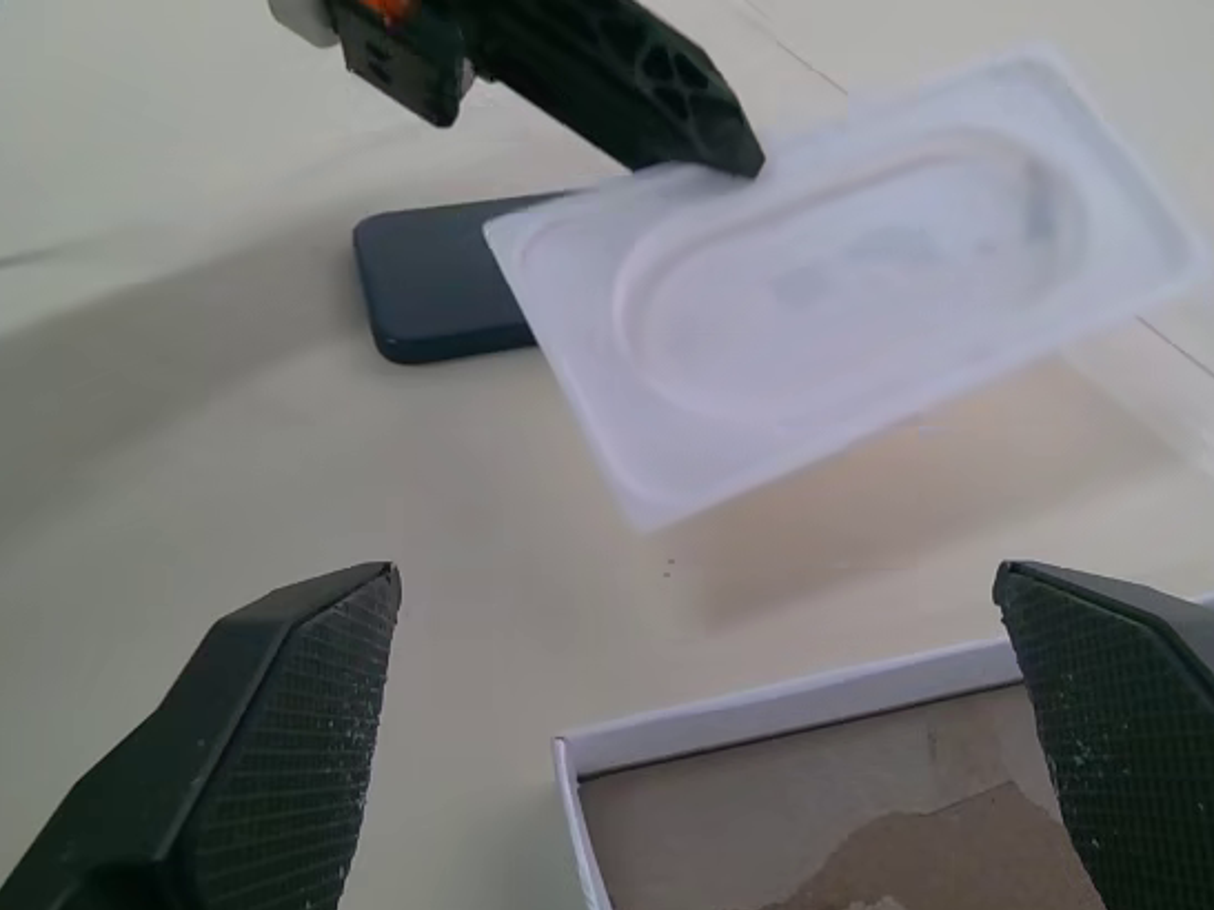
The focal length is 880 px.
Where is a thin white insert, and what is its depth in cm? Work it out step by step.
Location: (857, 278)
Edge pixels: (798, 137), (918, 412)
Apparent size = sqrt((918 - 798)^2 + (412 - 137)^2) = 300 px
Actual size ≈ 7.9 cm
Depth = focal length * actual size / apparent size = 880 * 7.9 / 300 = 23.2 cm
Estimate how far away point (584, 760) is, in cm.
18.8
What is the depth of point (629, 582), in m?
0.22
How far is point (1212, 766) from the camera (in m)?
0.07
